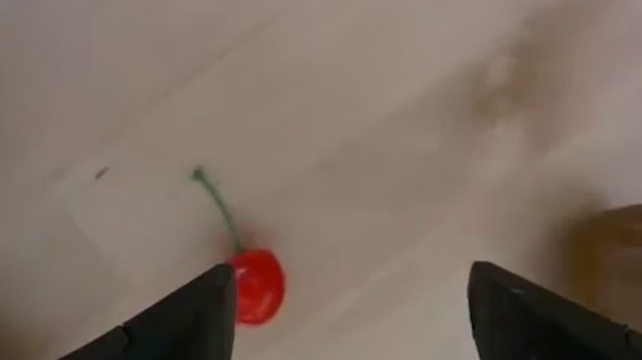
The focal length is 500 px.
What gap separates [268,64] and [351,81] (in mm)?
28

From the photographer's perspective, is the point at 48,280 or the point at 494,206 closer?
the point at 48,280

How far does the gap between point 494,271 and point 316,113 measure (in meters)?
0.087

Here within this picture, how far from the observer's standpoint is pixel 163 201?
0.166 metres

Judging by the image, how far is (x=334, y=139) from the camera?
0.560 feet

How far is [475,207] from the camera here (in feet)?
0.614

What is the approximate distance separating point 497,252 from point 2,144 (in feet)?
0.582

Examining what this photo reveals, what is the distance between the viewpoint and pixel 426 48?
0.550 ft

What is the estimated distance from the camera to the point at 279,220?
17.5cm

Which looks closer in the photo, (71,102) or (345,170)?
(71,102)

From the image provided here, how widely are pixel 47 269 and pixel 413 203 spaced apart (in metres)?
0.130

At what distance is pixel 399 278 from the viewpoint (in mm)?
190

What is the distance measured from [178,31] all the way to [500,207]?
0.422ft

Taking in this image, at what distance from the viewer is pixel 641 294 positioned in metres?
0.171

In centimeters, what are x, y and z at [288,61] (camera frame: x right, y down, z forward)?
(-1.1, -3.8, 16.1)

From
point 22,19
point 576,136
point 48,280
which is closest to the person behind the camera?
point 22,19

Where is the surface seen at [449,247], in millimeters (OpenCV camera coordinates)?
(48, 26, 190)

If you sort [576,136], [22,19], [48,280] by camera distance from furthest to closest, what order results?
1. [576,136]
2. [48,280]
3. [22,19]

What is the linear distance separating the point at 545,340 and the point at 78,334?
6.23 inches

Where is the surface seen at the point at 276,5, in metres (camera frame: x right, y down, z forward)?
(-0.014, -0.054, 0.156)

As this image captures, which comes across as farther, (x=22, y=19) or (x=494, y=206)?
(x=494, y=206)

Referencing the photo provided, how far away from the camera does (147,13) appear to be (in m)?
0.150

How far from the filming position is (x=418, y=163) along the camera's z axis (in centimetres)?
17.8
